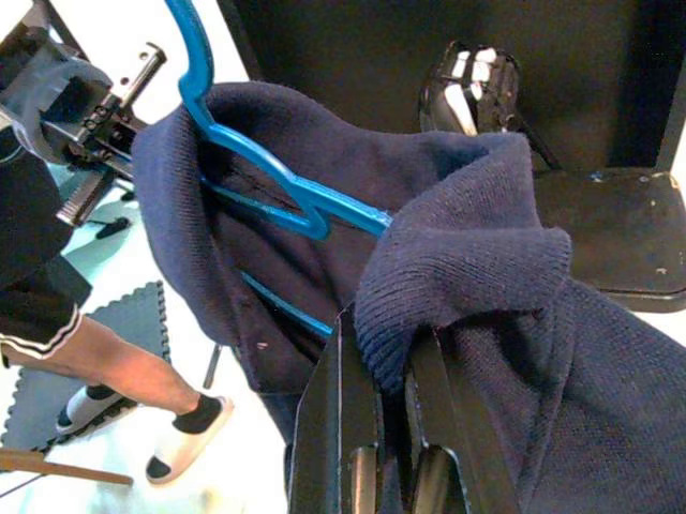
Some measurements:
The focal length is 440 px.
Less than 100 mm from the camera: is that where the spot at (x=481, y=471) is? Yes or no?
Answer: Yes
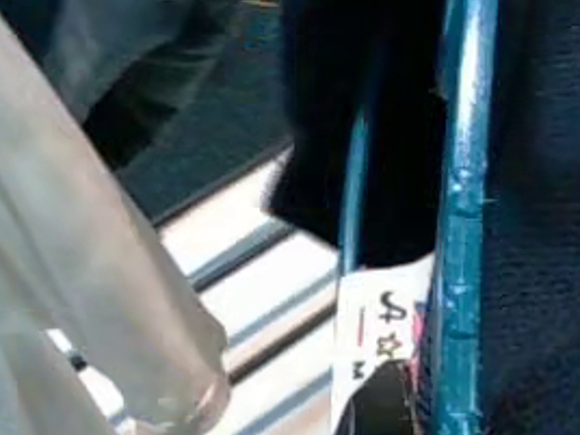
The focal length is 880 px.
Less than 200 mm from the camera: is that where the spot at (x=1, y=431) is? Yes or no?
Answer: No
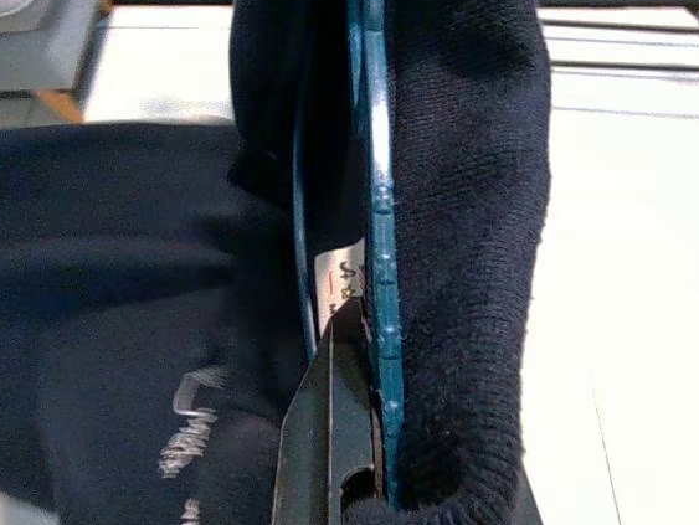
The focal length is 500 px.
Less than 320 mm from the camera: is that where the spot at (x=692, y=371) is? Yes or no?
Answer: No
